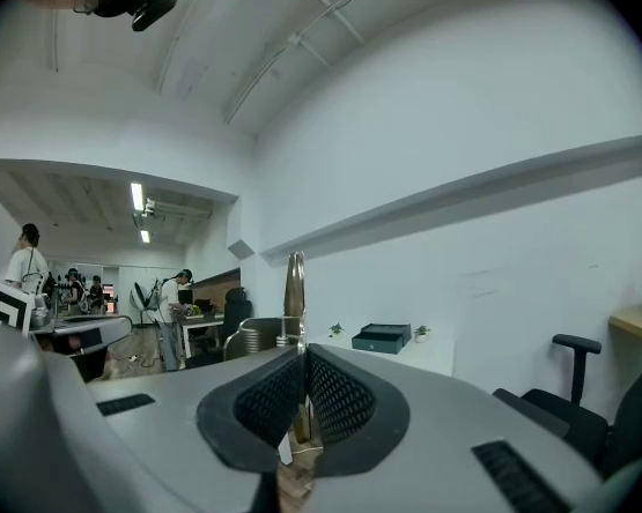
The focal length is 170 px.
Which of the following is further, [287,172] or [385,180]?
[287,172]

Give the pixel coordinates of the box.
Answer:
(381, 337)

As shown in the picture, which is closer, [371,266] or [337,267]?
[371,266]

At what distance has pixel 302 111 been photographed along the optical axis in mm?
1450

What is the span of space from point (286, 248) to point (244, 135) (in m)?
1.76

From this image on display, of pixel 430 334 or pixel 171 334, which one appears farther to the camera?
pixel 171 334

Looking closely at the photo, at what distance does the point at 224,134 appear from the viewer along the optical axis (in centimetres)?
174.5

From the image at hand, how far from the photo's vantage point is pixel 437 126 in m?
0.69

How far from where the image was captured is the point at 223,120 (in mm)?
1734

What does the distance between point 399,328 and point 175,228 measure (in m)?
6.32

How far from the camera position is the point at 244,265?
1923 mm

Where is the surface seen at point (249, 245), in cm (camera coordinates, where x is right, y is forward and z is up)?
(-74.2, 170.9, 11.6)

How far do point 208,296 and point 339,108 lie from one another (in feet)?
13.80

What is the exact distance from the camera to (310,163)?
1310 mm

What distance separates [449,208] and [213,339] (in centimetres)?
426.0

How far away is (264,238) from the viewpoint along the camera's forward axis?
5.554ft

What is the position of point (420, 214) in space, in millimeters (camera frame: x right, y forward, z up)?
(569, 918, 240)

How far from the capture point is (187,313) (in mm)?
2215
